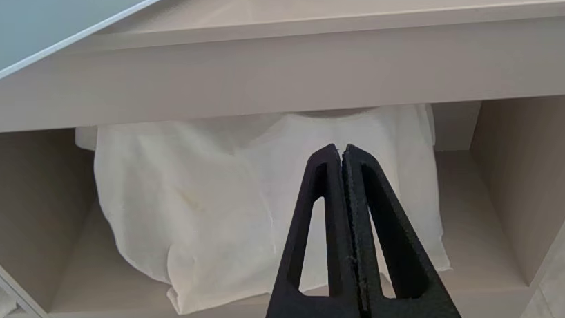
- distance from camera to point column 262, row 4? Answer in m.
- 0.423m.
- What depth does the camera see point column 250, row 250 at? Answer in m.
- 0.725m.
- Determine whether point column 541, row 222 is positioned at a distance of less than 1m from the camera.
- Yes.
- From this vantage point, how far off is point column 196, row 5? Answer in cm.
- 43.5cm.
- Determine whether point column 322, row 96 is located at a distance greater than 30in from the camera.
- No.
